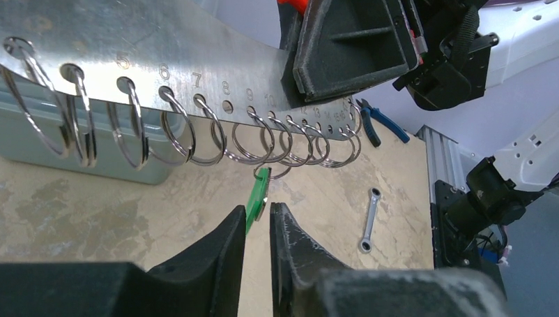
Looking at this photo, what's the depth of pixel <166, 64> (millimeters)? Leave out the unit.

80

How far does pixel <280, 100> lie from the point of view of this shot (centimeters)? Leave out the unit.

11.6

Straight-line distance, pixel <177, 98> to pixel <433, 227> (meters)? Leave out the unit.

0.565

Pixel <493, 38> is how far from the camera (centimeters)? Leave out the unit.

25.2

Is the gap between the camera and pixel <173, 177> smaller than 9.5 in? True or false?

False

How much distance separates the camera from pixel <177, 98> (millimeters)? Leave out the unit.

82

